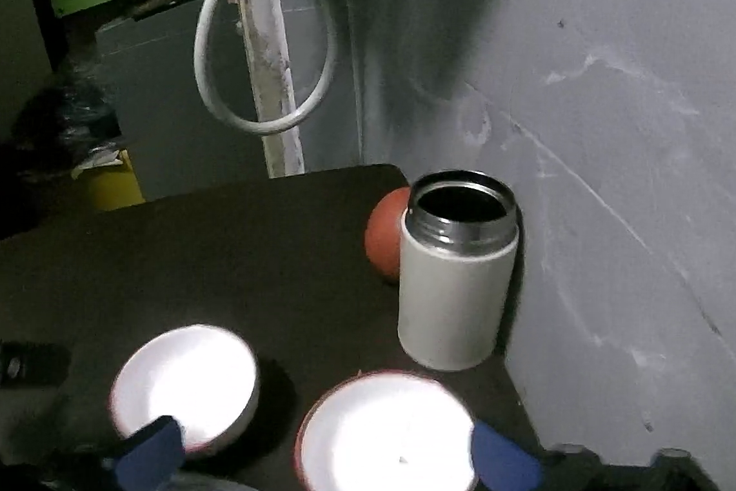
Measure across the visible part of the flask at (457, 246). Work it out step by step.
True size: about 12.3 cm
Opposite edges: (436, 370), (471, 171)
Size in the image = sqrt((471 - 436)^2 + (370 - 171)^2) = 202 px
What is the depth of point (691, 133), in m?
0.11
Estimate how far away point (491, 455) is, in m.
0.12
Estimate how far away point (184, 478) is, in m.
0.22
